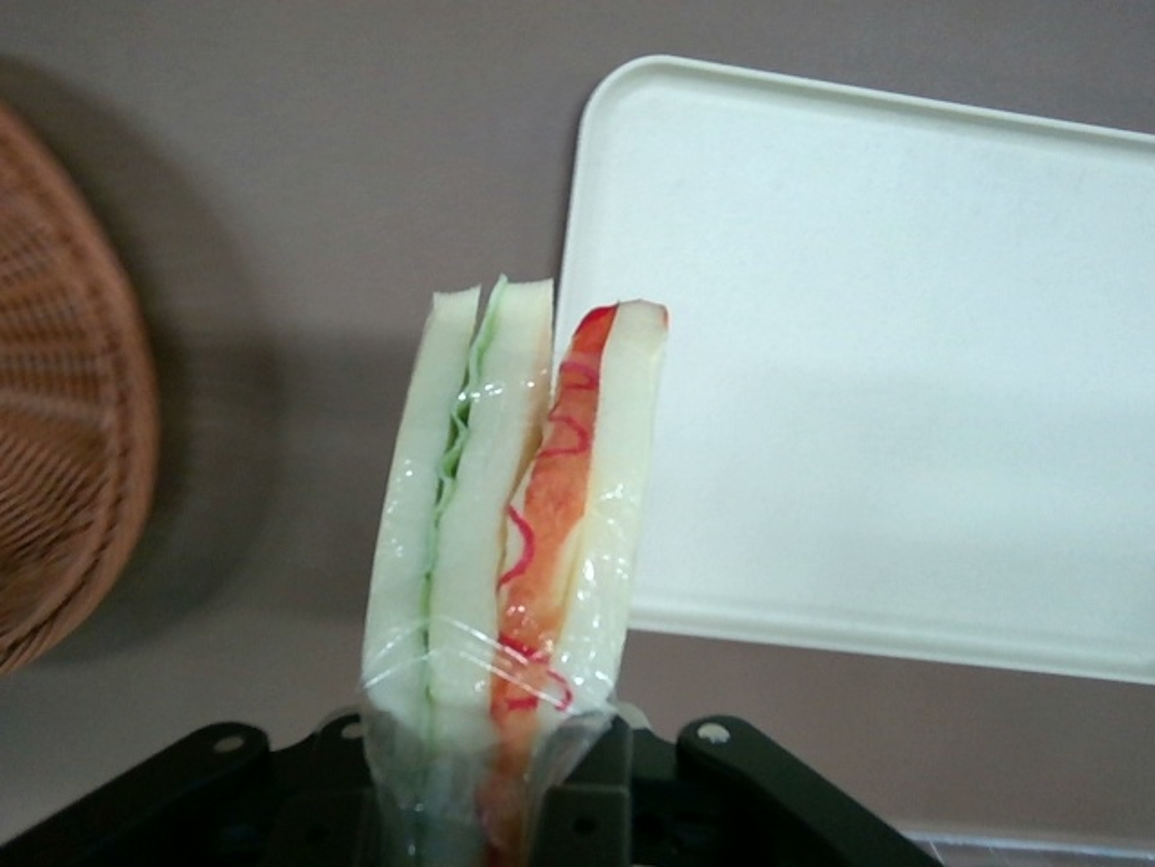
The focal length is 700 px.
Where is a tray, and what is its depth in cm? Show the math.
Position in the image: (905, 447)
Edge pixels: (839, 649), (898, 95)
Span in the image = sqrt((898 - 839)^2 + (649 - 95)^2) = 557 px
True span: about 27.4 cm
Depth = focal length * true span / span in the image = 700 * 27.4 / 557 = 34.4 cm
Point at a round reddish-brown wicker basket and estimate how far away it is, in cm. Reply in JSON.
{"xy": [78, 380], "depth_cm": 32.1}
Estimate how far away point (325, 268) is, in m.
0.324
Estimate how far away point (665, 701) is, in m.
0.385
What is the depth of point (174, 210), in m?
0.316
